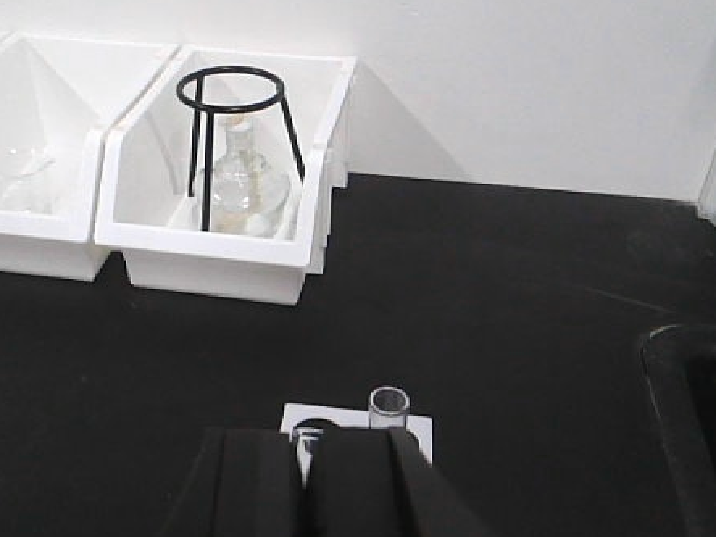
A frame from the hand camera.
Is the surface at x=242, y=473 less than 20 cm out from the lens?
Yes.

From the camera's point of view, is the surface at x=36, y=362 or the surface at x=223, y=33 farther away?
The surface at x=223, y=33.

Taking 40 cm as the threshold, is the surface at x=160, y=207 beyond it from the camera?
Yes.

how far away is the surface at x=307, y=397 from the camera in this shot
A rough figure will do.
51 cm.

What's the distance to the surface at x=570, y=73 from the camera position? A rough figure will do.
69 cm.

